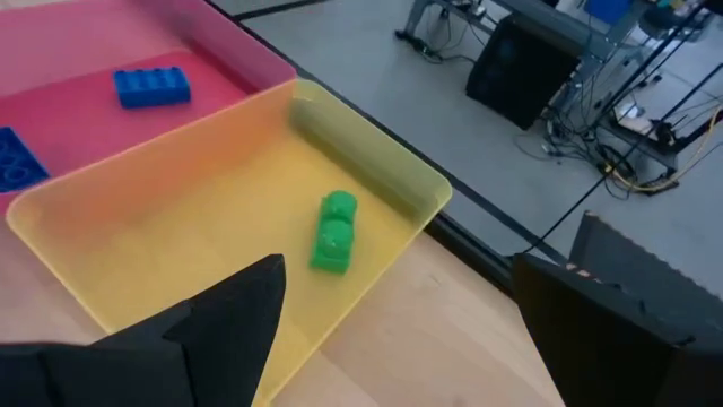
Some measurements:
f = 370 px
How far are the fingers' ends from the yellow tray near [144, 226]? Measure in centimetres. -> approximately 25.0 centimetres
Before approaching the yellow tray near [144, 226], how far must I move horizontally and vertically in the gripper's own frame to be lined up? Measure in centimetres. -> 18.1 centimetres left; 5.9 centimetres down
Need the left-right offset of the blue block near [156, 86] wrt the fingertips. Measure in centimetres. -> 21.0 centimetres left
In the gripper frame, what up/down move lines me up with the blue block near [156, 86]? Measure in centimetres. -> 4.0 centimetres up
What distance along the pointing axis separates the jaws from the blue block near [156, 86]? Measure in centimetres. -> approximately 27.0 centimetres
